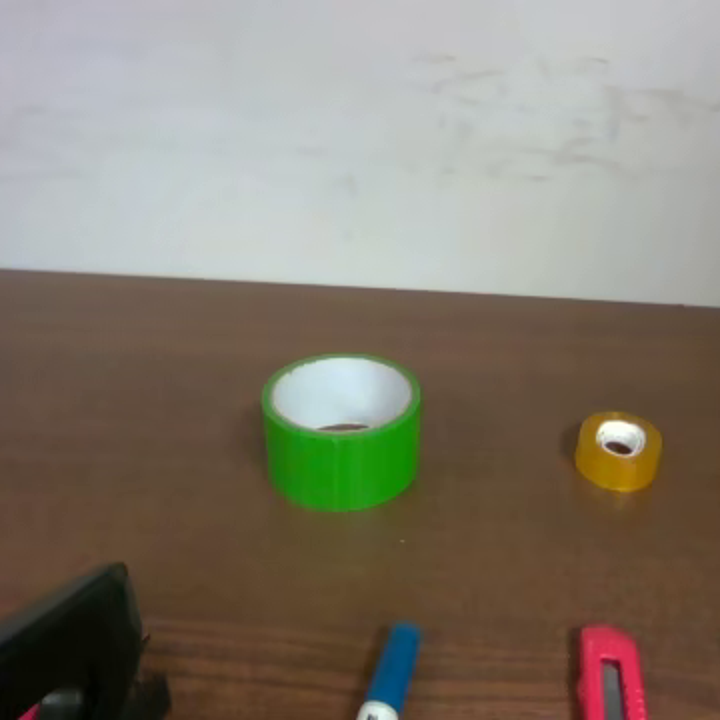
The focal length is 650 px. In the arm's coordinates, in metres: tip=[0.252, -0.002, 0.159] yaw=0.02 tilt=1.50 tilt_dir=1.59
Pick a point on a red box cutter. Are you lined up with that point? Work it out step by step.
Red box cutter: at (613, 689)
Going straight down, the gripper lands: below the picture
Offset right in the picture ≈ 0.074 m
Offset up in the picture ≈ 0.100 m
Picture right, in the arm's axes = (cos(yaw), sin(yaw)) = (cos(0.02), sin(0.02)) = (1.000, 0.020)
Picture up, in the arm's axes = (-sin(yaw), cos(yaw)) = (-0.020, 1.000)
Move = offset right × picture right + offset up × picture up = 0.074 × (1.000, 0.020) + 0.100 × (-0.020, 1.000) = (0.072, 0.101) m
Goal = tip + move = (0.252, -0.002) + (0.072, 0.101) = (0.324, 0.099) m
Distance to move = √(0.072² + 0.101²) = 0.124 m
Lined up (within 0.02 m)? 0.124 ≥ 0.02, so no
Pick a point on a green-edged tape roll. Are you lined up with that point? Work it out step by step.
Green-edged tape roll: at (337, 399)
Going straight down, the gripper lands: below the picture
Offset right in the picture ≈ -0.068 m
Offset up in the picture ≈ 0.284 m
Picture right, in the arm's axes = (cos(yaw), sin(yaw)) = (cos(0.02), sin(0.02)) = (1.000, 0.020)
Picture up, in the arm's axes = (-sin(yaw), cos(yaw)) = (-0.020, 1.000)
Move = offset right × picture right + offset up × picture up = -0.068 × (1.000, 0.020) + 0.284 × (-0.020, 1.000) = (-0.074, 0.283) m
Goal = tip + move = (0.252, -0.002) + (-0.074, 0.283) = (0.178, 0.281) m
Distance to move = √((-0.074)² + 0.283²) = 0.293 m
Lined up (within 0.02 m)? 0.293 ≥ 0.02, so no
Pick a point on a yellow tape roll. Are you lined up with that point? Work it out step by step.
Yellow tape roll: at (617, 447)
Going straight down, the gripper lands: below the picture
Offset right in the picture ≈ 0.111 m
Offset up in the picture ≈ 0.271 m
Picture right, in the arm's axes = (cos(yaw), sin(yaw)) = (cos(0.02), sin(0.02)) = (1.000, 0.020)
Picture up, in the arm's axes = (-sin(yaw), cos(yaw)) = (-0.020, 1.000)
Move = offset right × picture right + offset up × picture up = 0.111 × (1.000, 0.020) + 0.271 × (-0.020, 1.000) = (0.106, 0.273) m
Goal = tip + move = (0.252, -0.002) + (0.106, 0.273) = (0.358, 0.271) m
Distance to move = √(0.106² + 0.273²) = 0.293 m
Lined up (within 0.02 m)? 0.293 ≥ 0.02, so no
